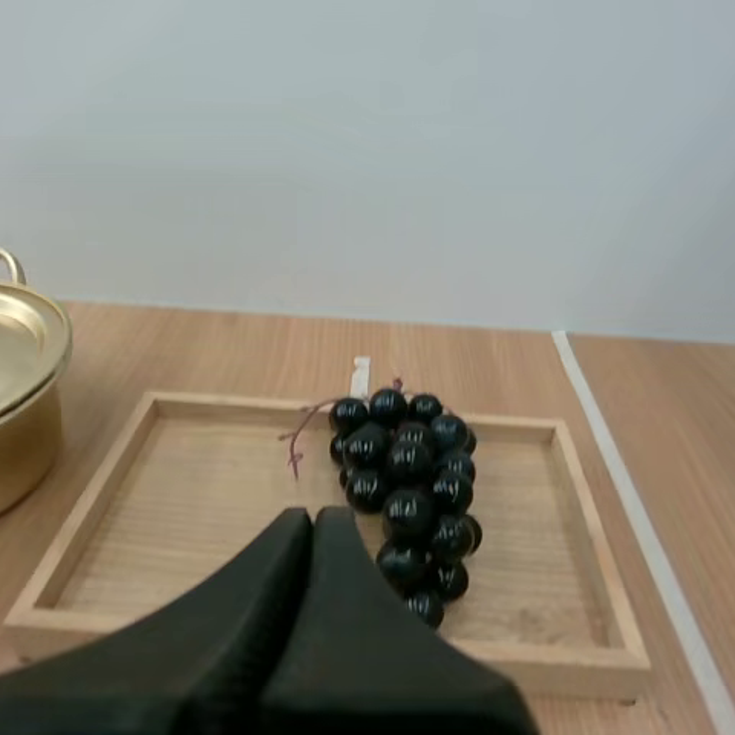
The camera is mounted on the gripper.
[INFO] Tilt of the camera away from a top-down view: 56°
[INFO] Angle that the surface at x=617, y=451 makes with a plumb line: 90°
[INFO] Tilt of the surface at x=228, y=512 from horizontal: 1°
